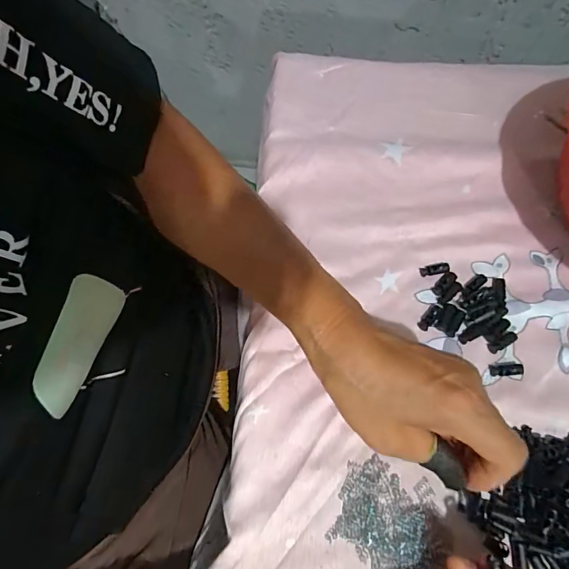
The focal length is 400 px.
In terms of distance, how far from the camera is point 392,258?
0.360 m

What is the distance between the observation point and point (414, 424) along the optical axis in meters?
0.222

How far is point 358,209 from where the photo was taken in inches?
14.91

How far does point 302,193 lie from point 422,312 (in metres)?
0.156

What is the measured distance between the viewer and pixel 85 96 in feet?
0.756

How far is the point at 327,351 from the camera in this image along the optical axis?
238mm

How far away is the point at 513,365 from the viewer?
12.67 inches

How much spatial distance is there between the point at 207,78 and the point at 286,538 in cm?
79.7

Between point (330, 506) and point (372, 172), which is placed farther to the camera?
point (372, 172)

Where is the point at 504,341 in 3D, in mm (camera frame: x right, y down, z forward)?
(184, 47, 331)

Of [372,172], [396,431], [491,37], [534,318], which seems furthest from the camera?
[491,37]

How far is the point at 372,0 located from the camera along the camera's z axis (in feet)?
2.120

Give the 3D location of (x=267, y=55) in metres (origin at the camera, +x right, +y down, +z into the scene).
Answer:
(-0.031, -0.421, 0.750)

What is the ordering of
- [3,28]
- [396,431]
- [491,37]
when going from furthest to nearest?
[491,37] > [396,431] > [3,28]

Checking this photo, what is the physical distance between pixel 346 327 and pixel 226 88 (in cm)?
72.2

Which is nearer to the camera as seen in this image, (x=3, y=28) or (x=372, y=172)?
(x=3, y=28)

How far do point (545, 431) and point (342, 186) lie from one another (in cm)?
26.8

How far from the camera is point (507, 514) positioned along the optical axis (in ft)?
0.918

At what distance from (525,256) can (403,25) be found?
0.510m

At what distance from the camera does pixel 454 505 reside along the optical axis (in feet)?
0.935

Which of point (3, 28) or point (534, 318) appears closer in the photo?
point (3, 28)

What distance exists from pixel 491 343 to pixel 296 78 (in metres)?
0.339

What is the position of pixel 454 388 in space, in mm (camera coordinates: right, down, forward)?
(92, 56, 214)
